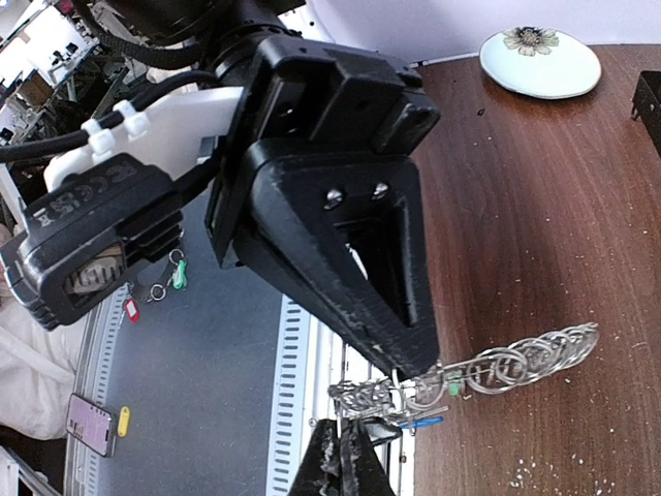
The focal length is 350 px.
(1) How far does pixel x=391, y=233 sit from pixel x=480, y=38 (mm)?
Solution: It comes to 586 millimetres.
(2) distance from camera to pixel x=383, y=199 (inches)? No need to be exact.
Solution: 5 inches, roughly.
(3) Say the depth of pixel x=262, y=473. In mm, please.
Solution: 328 millimetres, roughly.
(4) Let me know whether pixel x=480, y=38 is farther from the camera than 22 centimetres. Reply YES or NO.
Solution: YES
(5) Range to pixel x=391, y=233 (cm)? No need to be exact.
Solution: Approximately 13 centimetres.
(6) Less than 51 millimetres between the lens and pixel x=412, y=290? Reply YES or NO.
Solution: NO
